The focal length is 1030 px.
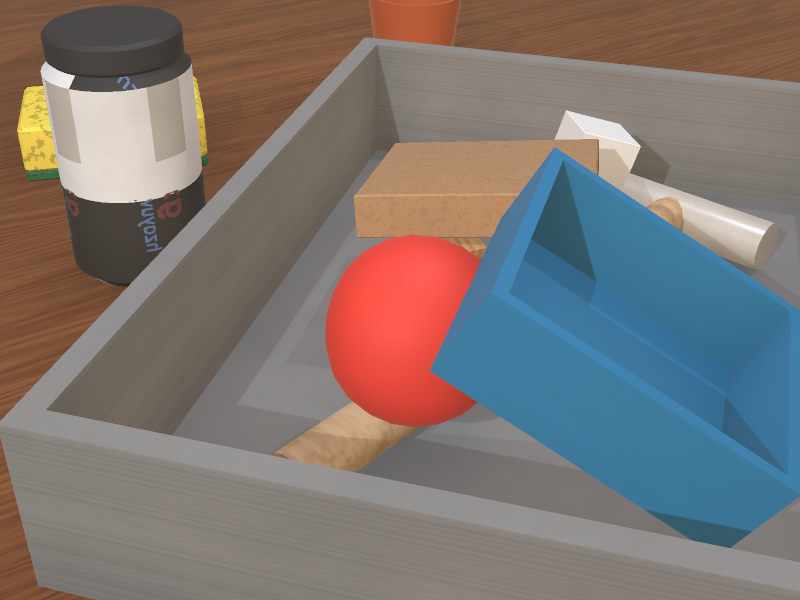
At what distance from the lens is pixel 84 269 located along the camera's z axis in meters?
0.543

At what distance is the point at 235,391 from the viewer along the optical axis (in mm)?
466

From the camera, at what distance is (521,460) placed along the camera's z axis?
42.9 cm

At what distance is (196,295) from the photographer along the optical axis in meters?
0.441

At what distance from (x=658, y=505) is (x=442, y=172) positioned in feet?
0.667

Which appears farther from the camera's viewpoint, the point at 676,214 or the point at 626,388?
the point at 676,214

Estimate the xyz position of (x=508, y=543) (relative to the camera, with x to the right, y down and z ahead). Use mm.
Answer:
(31, 70, 299)

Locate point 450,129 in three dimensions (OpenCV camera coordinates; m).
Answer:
(0.032, -0.109, 0.663)

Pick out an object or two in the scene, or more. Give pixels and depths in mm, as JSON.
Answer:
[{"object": "jar", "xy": [122, 134], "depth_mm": 492}]

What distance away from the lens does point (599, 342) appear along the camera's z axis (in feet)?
1.267

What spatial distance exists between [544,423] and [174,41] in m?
0.276

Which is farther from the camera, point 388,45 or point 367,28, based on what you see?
point 367,28

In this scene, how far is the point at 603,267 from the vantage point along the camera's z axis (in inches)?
16.06

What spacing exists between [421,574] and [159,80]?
11.13 inches

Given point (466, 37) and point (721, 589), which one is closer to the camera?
point (721, 589)

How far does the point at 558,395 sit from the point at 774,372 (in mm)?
99

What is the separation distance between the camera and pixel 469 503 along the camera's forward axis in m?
0.306

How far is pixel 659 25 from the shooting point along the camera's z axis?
3.032 feet
